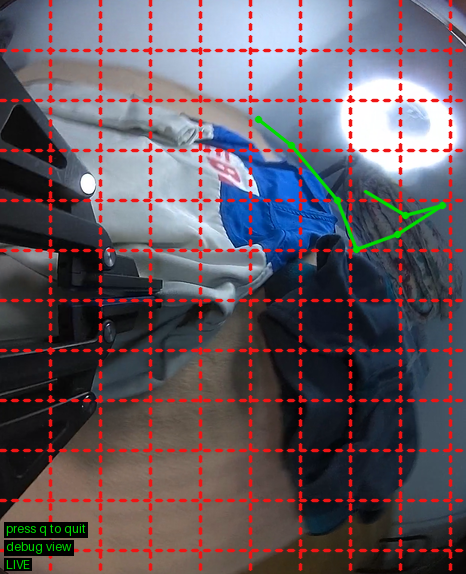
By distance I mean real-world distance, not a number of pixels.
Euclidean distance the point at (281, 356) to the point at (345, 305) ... 0.077 metres
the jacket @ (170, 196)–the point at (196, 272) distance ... 0.112 metres
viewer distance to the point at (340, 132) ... 0.723 metres
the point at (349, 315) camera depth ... 0.206 metres
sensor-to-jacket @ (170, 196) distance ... 0.218 metres
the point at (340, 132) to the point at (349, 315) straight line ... 0.890 metres
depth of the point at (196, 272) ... 0.152 metres
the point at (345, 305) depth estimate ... 0.203 metres
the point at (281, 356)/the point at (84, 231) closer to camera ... the point at (84, 231)
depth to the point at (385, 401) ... 0.189 metres
